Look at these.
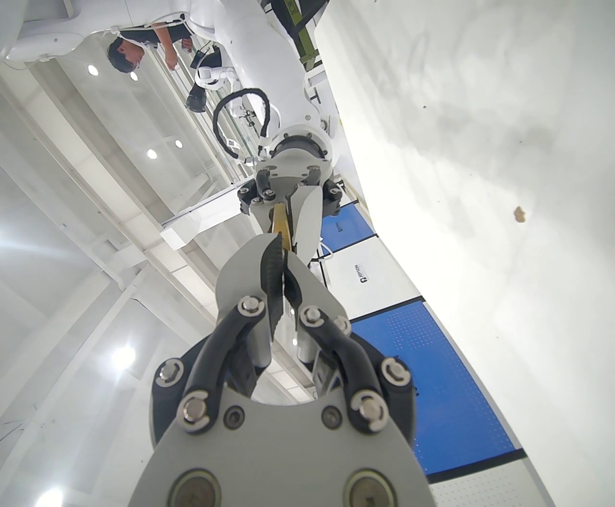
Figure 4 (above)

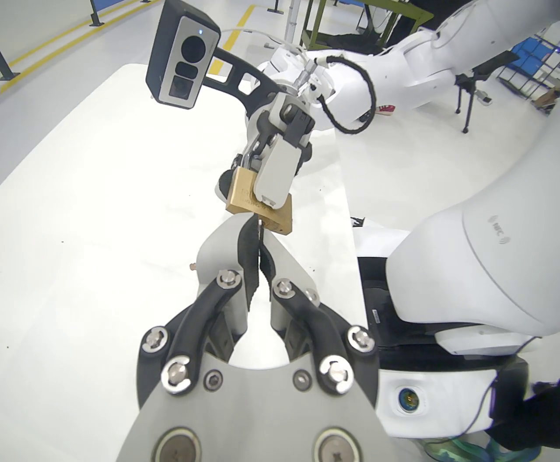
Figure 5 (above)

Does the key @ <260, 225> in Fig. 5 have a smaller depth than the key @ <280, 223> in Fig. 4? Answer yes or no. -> yes
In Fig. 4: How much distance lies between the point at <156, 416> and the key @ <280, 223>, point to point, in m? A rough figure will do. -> around 0.12 meters
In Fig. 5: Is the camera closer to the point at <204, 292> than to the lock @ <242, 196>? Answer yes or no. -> yes
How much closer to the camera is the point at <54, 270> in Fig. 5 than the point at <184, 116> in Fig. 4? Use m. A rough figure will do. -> 4.79 meters
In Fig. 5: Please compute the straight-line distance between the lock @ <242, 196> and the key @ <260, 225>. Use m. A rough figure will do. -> around 0.02 meters
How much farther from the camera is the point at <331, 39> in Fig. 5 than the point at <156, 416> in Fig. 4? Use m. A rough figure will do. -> 1.32 meters
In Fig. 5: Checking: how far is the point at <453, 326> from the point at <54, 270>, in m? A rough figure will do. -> around 0.59 meters
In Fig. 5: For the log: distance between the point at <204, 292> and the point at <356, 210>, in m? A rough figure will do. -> around 1.39 meters
